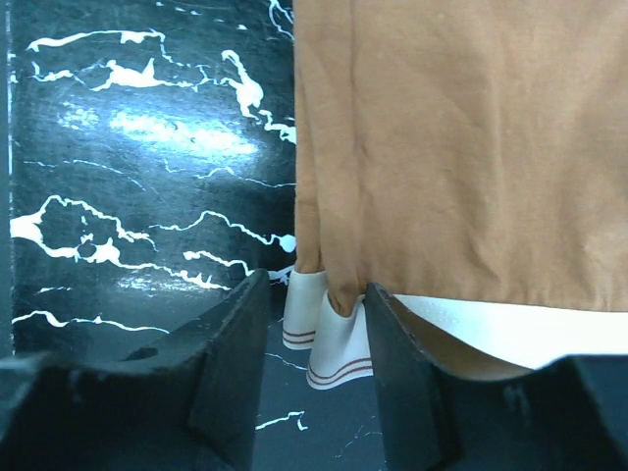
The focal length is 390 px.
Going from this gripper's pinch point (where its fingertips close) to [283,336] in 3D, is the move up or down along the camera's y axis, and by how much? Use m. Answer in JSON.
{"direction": "down", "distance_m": 0.021}

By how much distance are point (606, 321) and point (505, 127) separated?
0.097m

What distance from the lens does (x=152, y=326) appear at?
155mm

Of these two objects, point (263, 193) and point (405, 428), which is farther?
point (263, 193)

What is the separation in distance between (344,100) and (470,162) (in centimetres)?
5.0

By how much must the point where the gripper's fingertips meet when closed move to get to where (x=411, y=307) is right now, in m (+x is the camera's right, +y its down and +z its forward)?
(0.040, 0.008, 0.006)

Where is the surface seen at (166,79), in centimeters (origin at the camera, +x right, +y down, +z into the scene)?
(-5.2, -5.5, 13.1)

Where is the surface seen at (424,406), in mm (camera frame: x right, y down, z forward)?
(19, 29, 67)

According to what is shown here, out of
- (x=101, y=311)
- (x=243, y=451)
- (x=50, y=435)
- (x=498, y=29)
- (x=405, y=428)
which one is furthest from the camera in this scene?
(x=101, y=311)

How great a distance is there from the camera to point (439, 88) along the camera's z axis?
0.431 ft

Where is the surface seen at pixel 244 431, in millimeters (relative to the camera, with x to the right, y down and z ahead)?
(-21, 54, 107)

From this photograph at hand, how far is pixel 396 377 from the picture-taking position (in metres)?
0.090

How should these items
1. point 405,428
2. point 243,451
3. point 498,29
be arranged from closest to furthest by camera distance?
point 405,428 < point 243,451 < point 498,29

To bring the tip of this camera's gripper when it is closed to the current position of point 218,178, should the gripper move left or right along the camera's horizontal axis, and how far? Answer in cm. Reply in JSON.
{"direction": "left", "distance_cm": 3.5}

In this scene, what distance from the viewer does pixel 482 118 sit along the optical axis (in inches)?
5.24

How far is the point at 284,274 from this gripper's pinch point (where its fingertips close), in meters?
0.014

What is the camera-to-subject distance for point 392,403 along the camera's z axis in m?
0.097

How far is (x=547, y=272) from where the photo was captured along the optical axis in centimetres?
15.1

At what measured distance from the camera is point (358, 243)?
145 millimetres

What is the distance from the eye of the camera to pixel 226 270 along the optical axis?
15.1 centimetres

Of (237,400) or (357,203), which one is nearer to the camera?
(237,400)

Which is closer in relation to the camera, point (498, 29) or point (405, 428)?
point (405, 428)

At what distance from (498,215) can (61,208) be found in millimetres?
161

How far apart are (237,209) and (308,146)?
3.5 centimetres

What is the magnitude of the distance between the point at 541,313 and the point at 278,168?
4.77 inches

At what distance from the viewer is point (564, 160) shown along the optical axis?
5.52 inches

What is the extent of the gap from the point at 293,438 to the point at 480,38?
17.8 centimetres
